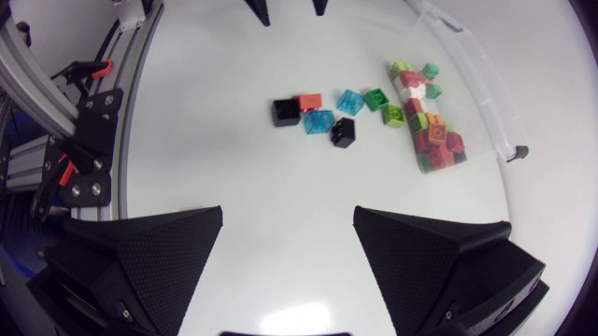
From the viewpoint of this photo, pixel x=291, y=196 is 261 millimetres away.
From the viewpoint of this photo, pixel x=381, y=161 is 309 millimetres away.
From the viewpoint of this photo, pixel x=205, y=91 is 284 millimetres away.
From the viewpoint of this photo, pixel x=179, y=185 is 235 millimetres away.
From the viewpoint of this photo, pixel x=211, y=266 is 212 millimetres away.
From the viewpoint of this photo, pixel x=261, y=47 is 336 millimetres away.
